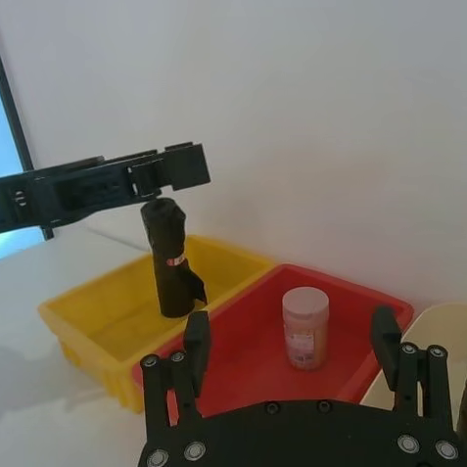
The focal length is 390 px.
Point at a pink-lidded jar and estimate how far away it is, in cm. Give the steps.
Location: (304, 303)
Endpoints: (305, 287), (305, 369)
Span in the image = 369 − 287 = 82 px
True span ≈ 8.9 cm
Distance from the camera = focal length × true span / span in the image = 390 × 8.9 / 82 = 42.3 cm
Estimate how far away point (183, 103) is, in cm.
53.0
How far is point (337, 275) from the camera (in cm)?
49.2
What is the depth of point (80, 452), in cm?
35.4
